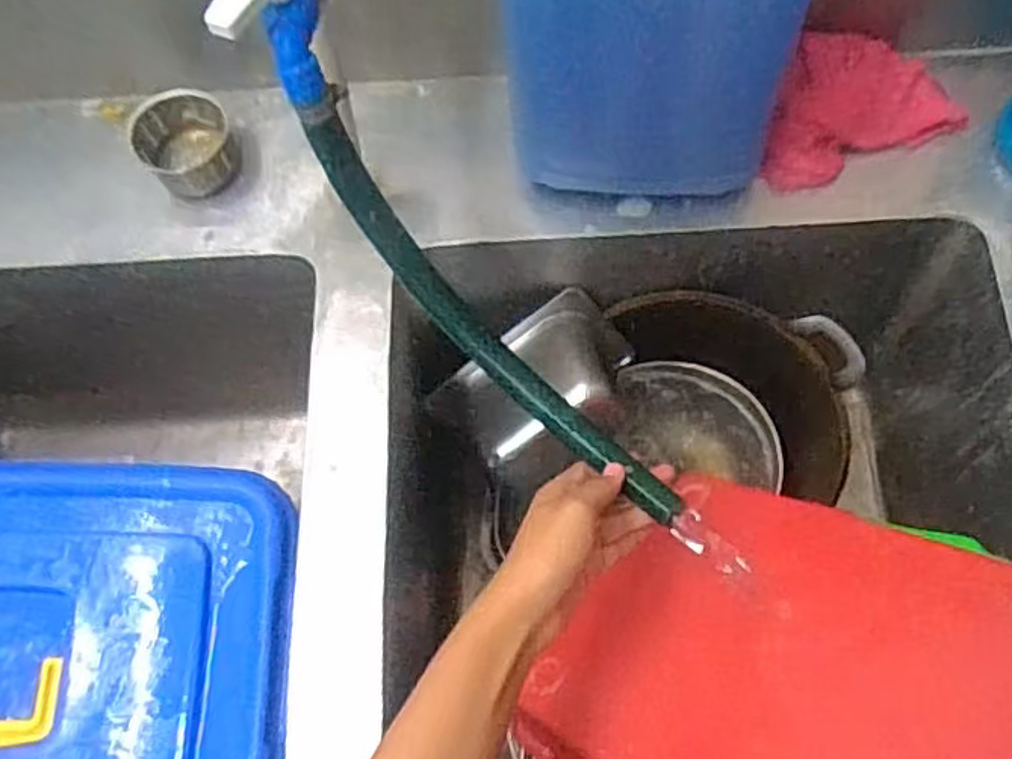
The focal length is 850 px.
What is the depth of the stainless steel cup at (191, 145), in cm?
66.8
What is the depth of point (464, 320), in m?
0.507
